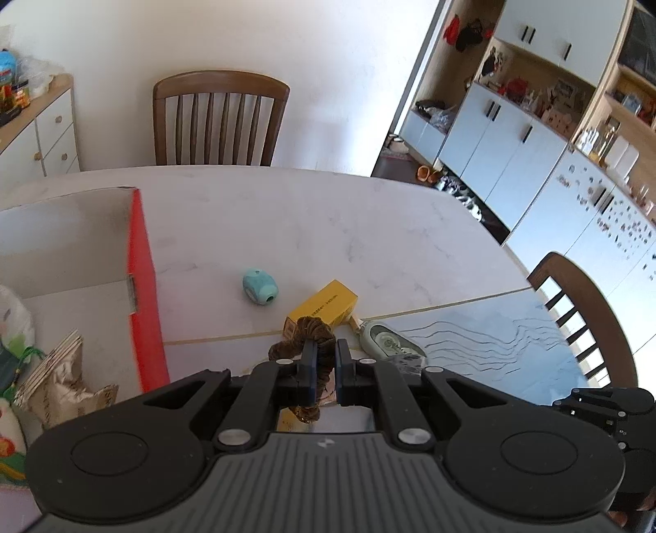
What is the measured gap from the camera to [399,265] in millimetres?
397

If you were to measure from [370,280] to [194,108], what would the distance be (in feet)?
2.88

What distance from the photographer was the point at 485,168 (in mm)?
2020

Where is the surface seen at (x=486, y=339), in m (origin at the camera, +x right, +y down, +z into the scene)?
(0.206, 0.085, 0.347)

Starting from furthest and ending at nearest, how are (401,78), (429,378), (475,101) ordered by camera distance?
(475,101), (401,78), (429,378)

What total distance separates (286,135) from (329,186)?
2.547 feet

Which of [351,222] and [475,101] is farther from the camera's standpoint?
[475,101]

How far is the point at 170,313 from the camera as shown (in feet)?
0.86

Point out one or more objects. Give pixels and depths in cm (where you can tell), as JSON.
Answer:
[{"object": "table", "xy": [369, 230], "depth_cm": 42.9}, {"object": "red box", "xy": [144, 295]}, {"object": "brown scrunchie", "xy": [306, 342]}, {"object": "teal sharpener", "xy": [259, 286], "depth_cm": 28.8}]

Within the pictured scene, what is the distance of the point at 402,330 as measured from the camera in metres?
0.32

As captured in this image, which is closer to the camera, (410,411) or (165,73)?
(410,411)

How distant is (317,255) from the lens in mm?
368

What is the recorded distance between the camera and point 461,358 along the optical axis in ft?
1.04

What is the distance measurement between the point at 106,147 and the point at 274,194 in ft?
2.98

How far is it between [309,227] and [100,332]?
0.28 metres

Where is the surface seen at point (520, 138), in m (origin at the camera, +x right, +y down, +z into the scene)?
(1.366, -0.935, 1.673)

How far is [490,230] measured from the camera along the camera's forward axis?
2148 mm

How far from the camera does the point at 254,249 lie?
347 mm
